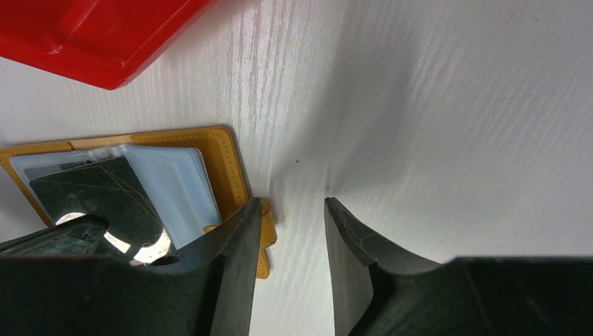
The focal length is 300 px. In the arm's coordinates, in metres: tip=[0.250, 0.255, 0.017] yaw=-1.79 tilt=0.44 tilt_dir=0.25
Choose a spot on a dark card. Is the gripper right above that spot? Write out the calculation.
Dark card: pixel (97, 189)
Spot straight below the gripper: (297, 189)
Error right in the image ≈ -0.118 m
Error up in the image ≈ -0.009 m
Image right, in the arm's axes = (cos(yaw), sin(yaw)) = (cos(-1.79), sin(-1.79)) = (-0.217, -0.976)
Image up, in the arm's axes = (-sin(yaw), cos(yaw)) = (0.976, -0.217)
Move = error right · image right + error up · image up = -0.118 · (-0.217, -0.976) + (-0.009) · (0.976, -0.217) = (0.017, 0.117) m
Target = tip + move = (0.250, 0.255) + (0.017, 0.117) = (0.267, 0.372) m
Length of the move = √(0.017² + 0.117²) = 0.118 m
Lined up (within 0.02 m)? 0.118 ≥ 0.02, so no
